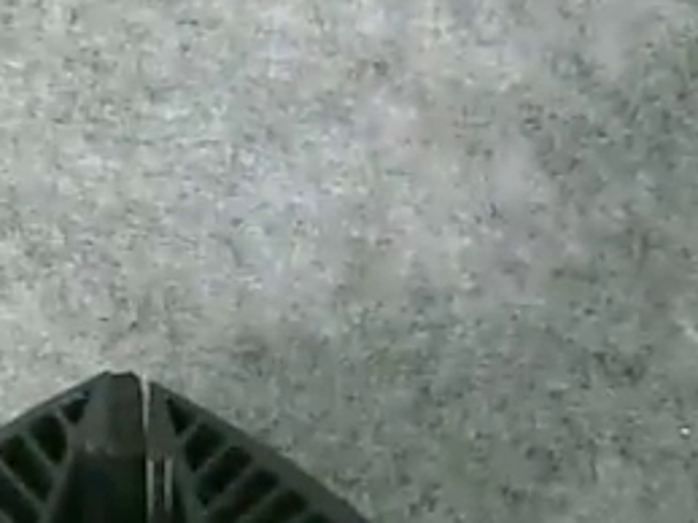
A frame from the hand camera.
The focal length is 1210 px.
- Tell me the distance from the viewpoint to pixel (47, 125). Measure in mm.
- Close to 167 millimeters.
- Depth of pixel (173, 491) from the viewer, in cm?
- I'd estimate 11.3 centimeters.
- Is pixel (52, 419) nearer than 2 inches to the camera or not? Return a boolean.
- false
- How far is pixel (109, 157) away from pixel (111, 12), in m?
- Close to 0.023 meters.
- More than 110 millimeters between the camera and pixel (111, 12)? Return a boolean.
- true
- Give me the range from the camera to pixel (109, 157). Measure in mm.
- That's 167 millimeters.
